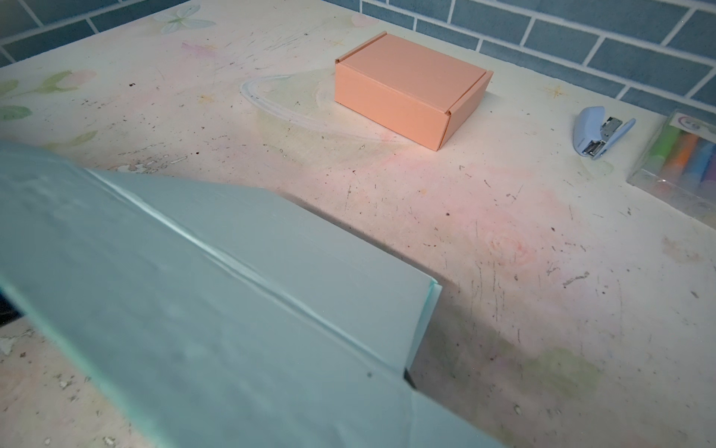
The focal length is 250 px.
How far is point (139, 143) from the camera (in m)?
0.281
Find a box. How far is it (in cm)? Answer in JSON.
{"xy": [404, 84], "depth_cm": 27.4}
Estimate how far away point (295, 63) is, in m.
0.378
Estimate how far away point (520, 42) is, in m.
0.399
